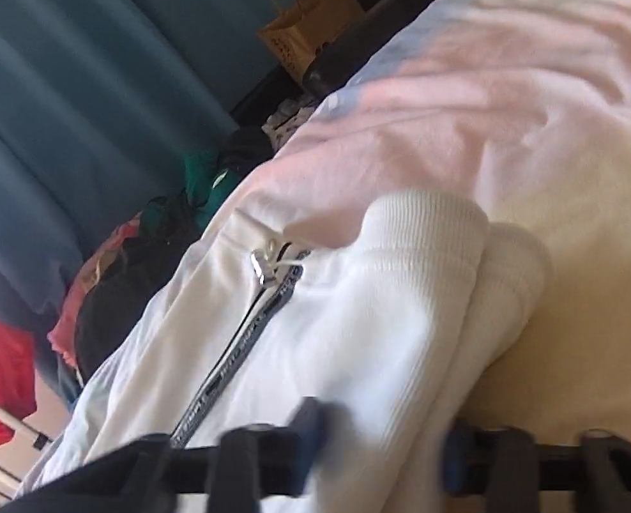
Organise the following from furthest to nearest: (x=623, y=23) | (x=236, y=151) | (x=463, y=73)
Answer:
(x=236, y=151) → (x=463, y=73) → (x=623, y=23)

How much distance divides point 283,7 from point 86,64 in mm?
682

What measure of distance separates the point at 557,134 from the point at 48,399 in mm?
1376

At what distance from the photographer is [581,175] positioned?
17.8cm

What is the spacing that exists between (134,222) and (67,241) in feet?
0.684

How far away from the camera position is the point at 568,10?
0.290m

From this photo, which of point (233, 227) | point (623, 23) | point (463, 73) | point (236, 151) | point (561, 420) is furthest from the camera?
point (236, 151)

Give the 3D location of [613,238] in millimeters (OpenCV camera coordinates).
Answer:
(106, -8, 148)

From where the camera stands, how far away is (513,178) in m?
0.206

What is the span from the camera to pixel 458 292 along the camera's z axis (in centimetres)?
11.6

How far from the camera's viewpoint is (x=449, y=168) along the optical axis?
24.5cm

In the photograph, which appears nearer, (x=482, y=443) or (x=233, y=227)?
(x=482, y=443)

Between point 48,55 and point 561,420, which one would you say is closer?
point 561,420

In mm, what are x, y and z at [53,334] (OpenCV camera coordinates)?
(-679, 183, 1085)

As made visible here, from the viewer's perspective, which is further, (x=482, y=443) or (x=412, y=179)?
(x=412, y=179)

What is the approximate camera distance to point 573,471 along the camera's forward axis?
76mm

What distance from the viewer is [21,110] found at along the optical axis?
1160 mm

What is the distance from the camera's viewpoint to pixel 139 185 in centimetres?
134.6

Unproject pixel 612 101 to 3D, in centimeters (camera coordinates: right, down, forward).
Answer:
(13.7, -7.7, 18.6)

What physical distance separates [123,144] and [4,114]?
398 millimetres

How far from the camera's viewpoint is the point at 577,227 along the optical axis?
0.535ft

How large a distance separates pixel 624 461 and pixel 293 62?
4.717 feet

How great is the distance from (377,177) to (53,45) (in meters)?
1.357
